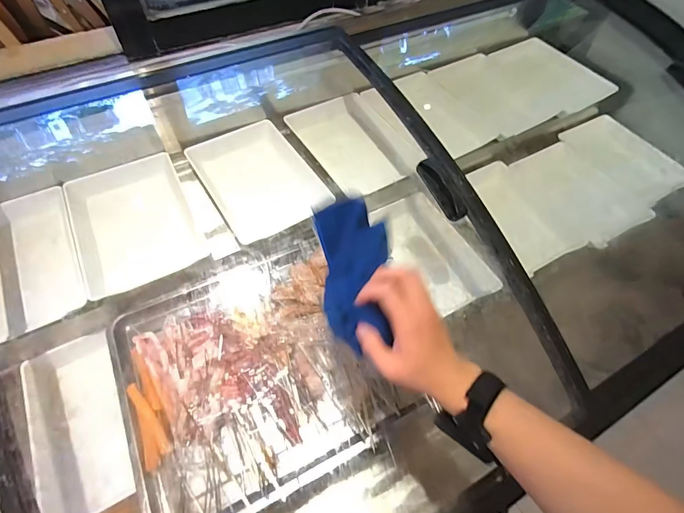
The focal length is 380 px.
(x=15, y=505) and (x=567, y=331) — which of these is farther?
(x=567, y=331)

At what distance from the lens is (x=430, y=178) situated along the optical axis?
620 mm

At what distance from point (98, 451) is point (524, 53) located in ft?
4.29

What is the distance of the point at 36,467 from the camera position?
565 millimetres

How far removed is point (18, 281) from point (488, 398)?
0.78m

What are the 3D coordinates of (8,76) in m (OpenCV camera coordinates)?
(-0.703, -0.380, 0.794)

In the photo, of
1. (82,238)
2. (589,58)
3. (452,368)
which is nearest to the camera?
(452,368)

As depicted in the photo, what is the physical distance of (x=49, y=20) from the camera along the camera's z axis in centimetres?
104.9

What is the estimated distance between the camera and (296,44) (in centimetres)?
78.4

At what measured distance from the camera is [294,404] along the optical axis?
23.99 inches

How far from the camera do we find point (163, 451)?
56.9cm

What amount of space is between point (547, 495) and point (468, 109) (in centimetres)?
94.8

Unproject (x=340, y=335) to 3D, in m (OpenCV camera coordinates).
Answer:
(-0.001, 0.090, 0.430)

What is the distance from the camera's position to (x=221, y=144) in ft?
2.65

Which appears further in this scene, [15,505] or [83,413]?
[83,413]

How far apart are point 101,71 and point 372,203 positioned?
2.059ft

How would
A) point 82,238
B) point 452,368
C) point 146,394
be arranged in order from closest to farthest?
point 452,368 → point 146,394 → point 82,238

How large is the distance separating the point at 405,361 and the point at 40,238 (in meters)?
0.70

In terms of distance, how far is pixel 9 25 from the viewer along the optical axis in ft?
2.65

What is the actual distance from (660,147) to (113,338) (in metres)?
1.34

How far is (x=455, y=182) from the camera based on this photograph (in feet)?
2.08

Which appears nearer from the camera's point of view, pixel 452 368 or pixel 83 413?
pixel 452 368

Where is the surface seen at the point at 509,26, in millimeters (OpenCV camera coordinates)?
(496, -682, 1117)
